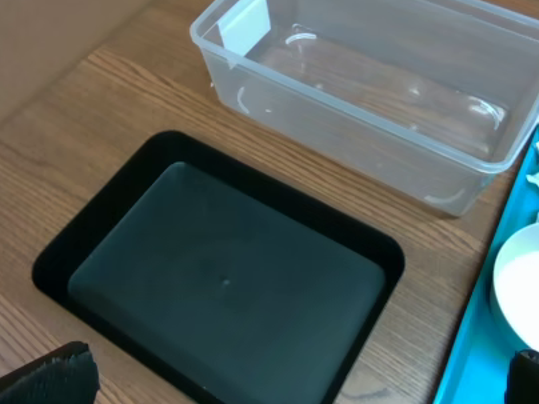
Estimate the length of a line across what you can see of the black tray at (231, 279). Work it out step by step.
Physical size ≈ 27.1 cm
Edges: (81, 211), (355, 357)
Size in the image = √((355 - 81)² + (357 - 211)²) = 310 px
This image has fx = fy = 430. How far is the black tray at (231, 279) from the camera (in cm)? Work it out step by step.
Distance from the camera = focal length × physical size / size in the image = 430 × 27.1 / 310 = 37.6 cm
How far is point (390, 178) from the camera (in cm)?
42.0
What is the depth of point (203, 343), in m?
0.364
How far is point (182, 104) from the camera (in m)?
0.496
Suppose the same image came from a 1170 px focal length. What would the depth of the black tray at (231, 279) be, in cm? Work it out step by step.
Distance from the camera = focal length × physical size / size in the image = 1170 × 27.1 / 310 = 102.3 cm
